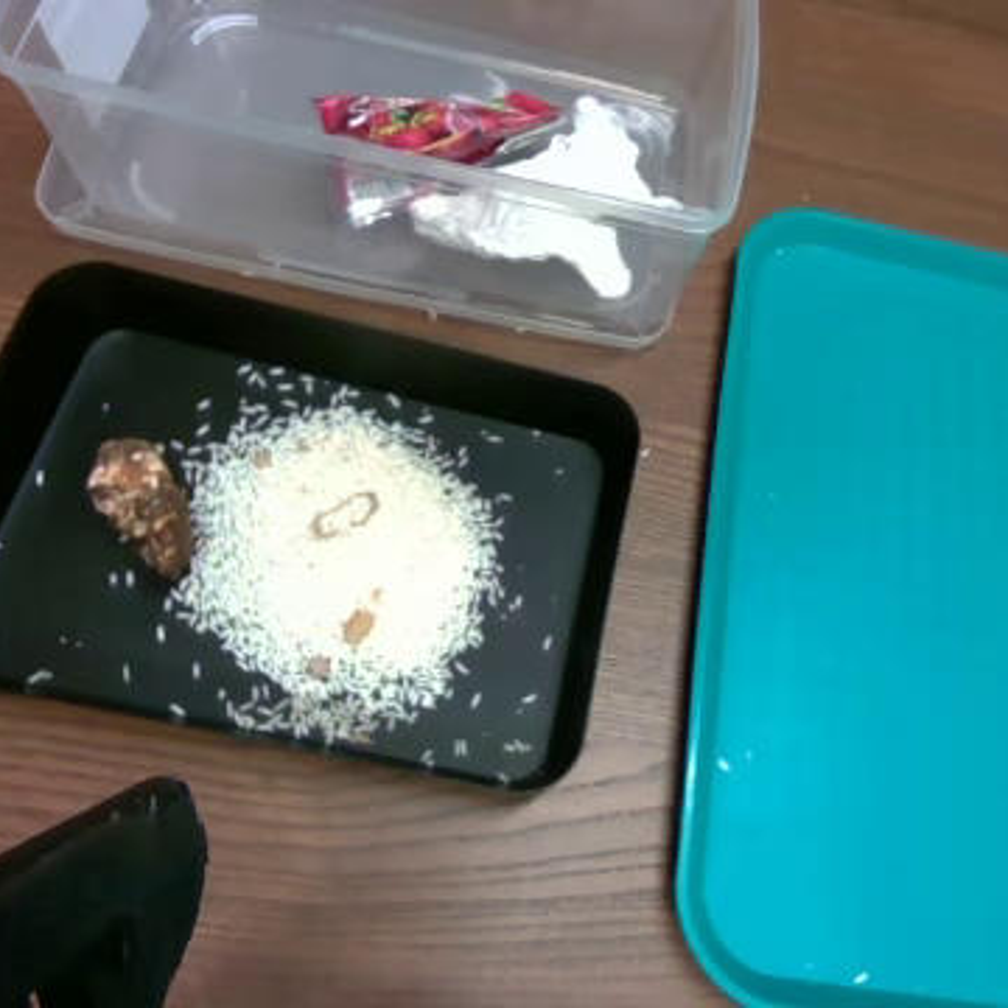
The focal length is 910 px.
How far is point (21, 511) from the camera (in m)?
0.385
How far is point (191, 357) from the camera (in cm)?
42.7
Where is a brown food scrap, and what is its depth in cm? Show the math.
Location: (138, 499)
Opposite edges: (101, 447), (188, 552)
Size in the image = sqrt((188 - 101)^2 + (552 - 447)^2) = 136 px
Actual size ≈ 6.0 cm
Distance = focal length * actual size / size in the image = 910 * 6.0 / 136 = 40.1 cm
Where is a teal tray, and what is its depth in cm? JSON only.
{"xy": [984, 659], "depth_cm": 45.1}
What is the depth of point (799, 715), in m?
0.421
